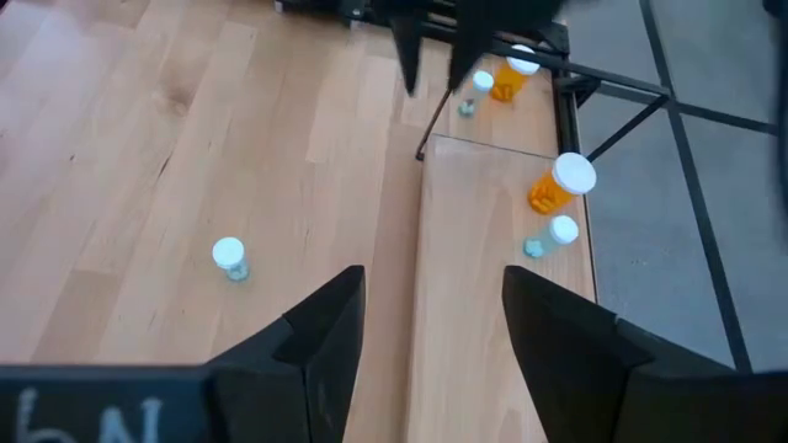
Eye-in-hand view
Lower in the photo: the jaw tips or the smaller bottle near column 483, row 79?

the jaw tips

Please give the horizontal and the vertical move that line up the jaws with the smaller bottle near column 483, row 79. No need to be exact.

right: 102 mm; up: 42 mm

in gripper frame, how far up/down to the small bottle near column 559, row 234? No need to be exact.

down: 93 mm

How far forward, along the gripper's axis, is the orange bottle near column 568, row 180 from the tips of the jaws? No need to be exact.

293 mm

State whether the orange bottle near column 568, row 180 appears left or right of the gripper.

right

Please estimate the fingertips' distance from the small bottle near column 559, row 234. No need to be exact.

305 mm

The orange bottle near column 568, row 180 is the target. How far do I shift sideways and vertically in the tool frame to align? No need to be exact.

right: 166 mm; down: 51 mm

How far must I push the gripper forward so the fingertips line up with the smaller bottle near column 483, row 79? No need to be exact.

432 mm

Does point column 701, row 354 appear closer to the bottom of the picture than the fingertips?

yes

